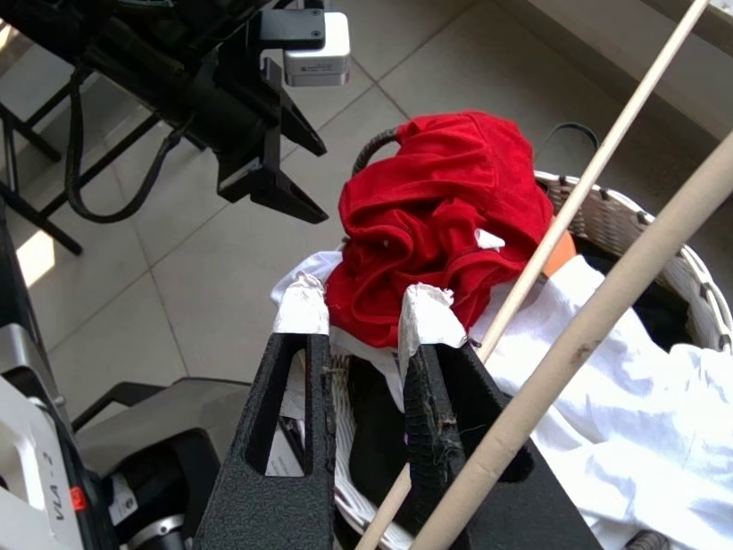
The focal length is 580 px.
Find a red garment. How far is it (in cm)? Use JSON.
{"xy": [437, 213], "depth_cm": 45.5}
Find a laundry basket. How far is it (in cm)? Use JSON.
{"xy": [706, 285], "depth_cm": 41.4}
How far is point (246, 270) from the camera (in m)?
1.13
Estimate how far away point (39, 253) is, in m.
1.51
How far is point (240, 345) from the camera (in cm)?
107.1
